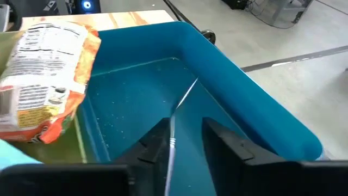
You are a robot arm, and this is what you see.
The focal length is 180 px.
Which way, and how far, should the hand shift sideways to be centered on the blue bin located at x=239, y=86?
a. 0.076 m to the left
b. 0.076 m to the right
b
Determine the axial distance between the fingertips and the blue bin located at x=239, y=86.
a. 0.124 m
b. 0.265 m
a
